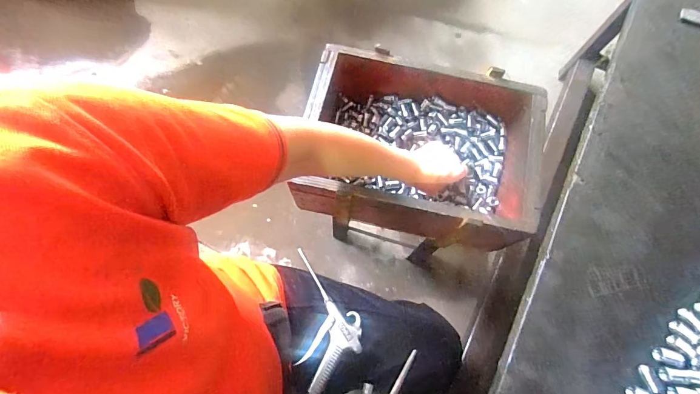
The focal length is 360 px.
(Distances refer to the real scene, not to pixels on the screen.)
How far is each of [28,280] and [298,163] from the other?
0.892ft

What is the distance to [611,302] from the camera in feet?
1.394

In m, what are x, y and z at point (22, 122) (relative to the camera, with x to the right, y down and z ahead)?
(-0.147, -0.033, 0.163)

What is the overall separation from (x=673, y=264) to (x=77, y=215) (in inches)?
22.76

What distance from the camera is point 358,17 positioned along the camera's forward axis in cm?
128.6

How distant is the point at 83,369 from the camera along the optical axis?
0.171 metres

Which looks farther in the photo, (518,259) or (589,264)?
(518,259)

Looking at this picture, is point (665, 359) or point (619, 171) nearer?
point (665, 359)

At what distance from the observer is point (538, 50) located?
113.8 cm

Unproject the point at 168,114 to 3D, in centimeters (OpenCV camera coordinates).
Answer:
(-11.6, -5.3, 23.3)

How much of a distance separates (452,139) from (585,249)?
11.10 inches

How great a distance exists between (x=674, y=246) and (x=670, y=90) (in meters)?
0.224

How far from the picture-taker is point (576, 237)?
44.9 cm

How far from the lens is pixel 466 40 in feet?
4.043

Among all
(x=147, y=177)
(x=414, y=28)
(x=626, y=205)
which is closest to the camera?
(x=147, y=177)

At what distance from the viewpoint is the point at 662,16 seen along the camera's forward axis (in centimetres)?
53.9

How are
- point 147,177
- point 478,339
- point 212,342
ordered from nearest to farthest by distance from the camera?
point 147,177 → point 212,342 → point 478,339

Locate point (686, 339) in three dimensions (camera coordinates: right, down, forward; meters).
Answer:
(0.368, 0.156, 0.398)

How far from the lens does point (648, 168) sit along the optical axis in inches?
18.23

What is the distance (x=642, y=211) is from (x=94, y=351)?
56.5 centimetres

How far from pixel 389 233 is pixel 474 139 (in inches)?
17.26

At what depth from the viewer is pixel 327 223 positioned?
3.413ft
